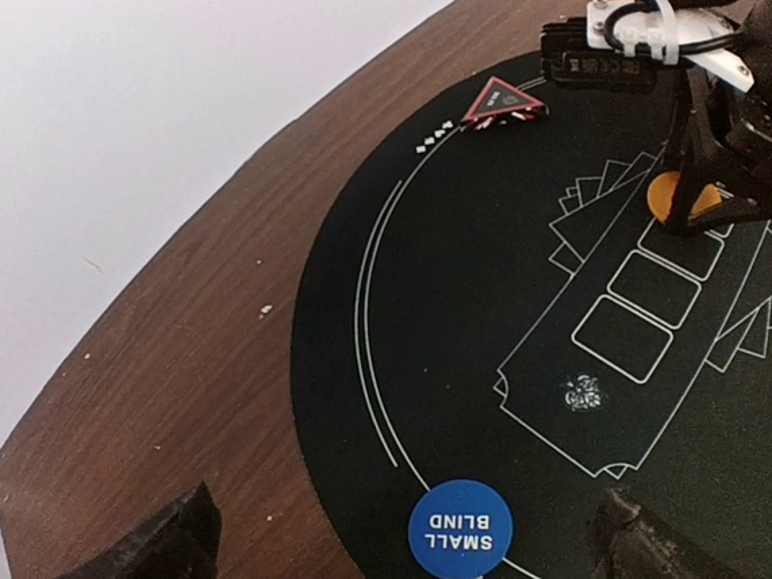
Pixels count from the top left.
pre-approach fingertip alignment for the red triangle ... Right: 6.7 centimeters / up: 7.9 centimeters
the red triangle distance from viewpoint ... 33.3 centimeters
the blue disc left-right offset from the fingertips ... Right: 2.6 centimeters
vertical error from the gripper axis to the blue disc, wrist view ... Down: 9.1 centimeters
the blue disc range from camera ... 18.7 centimeters
